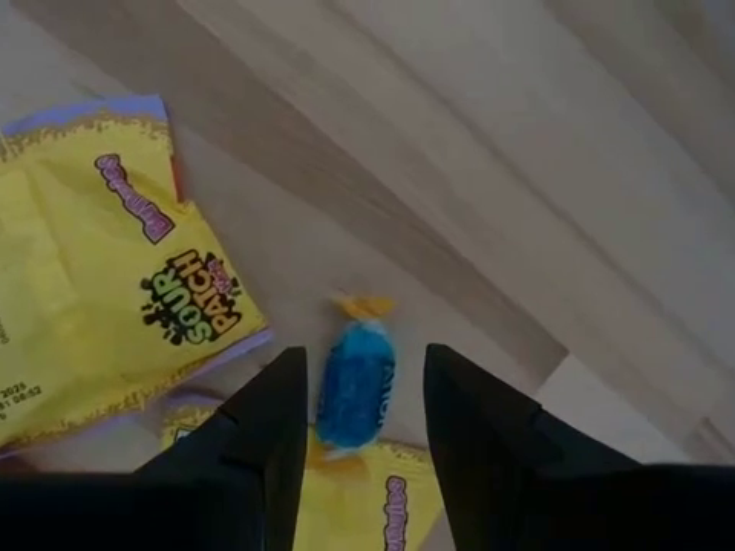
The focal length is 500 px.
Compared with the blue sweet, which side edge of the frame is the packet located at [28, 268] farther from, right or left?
Right.

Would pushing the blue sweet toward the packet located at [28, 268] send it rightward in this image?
No.

